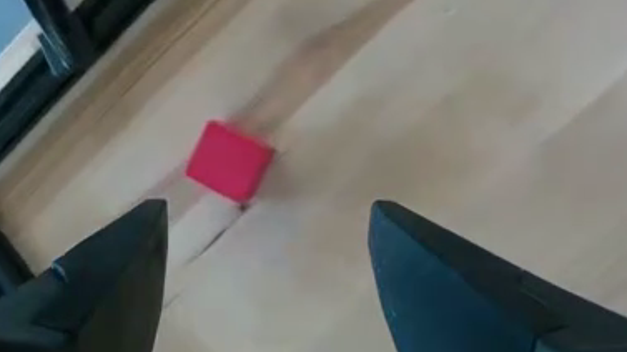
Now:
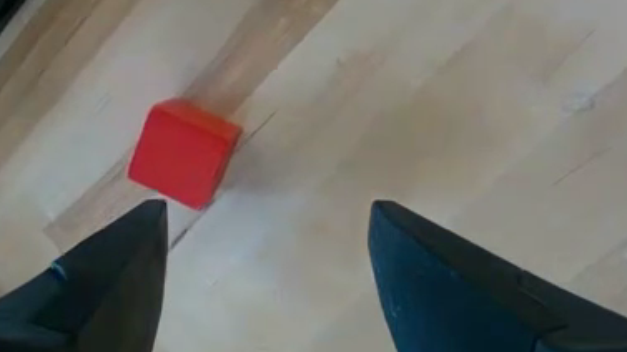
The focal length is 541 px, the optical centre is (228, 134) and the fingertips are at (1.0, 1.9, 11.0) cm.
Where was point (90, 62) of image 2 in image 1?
[160, 90]
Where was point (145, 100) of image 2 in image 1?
[201, 119]
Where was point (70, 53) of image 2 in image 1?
[145, 83]
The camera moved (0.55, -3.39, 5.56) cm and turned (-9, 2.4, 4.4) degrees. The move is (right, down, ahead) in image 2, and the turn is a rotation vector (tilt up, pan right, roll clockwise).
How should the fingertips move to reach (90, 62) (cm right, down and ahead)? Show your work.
Same point in image 1: (160, 90)
Lens distortion: small
With the camera's turn undone = (160, 90) rotated by (9, -2.4, -4.4) degrees = (128, 9)
Parallax in y = 9 - 62 = -53 px
Pixels from centre = 9 - 134 = -125 px
Depth = (focal length * move down - pixels from centre * move ahead) / parallax = (541 * (-3.39) - (-125) * 5.56) / (-53) = (-1833.99 - (-695)) / (-53) = -1138.99 / (-53) = 21.5 cm
Right of the camera = (x - centre x) * depth / focal length = (90 - 228) * 21.5 / 541 = -5.5 cm
Down from the camera = (y - centre y) * depth / focal length = (62 - 134) * 21.5 / 541 = -2.9 cm
From the fingertips = (right, down, depth) - fingertips = (-5.5, -2.9, 21.5) - (1.0, 1.9, 11.0) = (-6.5, -4.8, 10.5) cm
If I closed now, would that point be between the fingertips? no
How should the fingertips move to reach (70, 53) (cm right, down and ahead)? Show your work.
Same point in image 1: (145, 83)
Lens distortion: small
With the camera's turn undone = (145, 83) rotated by (9, -2.4, -4.4) degrees = (112, 2)
Parallax in y = 2 - 53 = -51 px
Pixels from centre = 2 - 134 = -132 px
Depth = (focal length * move down - pixels from centre * move ahead) / parallax = (541 * (-3.39) - (-132) * 5.56) / (-51) = (-1833.99 - (-733.92)) / (-51) = -1100.07 / (-51) = 21.6 cm
Right of the camera = (x - centre x) * depth / focal length = (70 - 228) * 21.6 / 541 = -6.3 cm
Down from the camera = (y - centre y) * depth / focal length = (53 - 134) * 21.6 / 541 = -3.2 cm
From the fingertips = (right, down, depth) - fingertips = (-6.3, -3.2, 21.6) - (1.0, 1.9, 11.0) = (-7.3, -5.1, 10.6) cm
If I closed now, would that point be between the fingertips? no
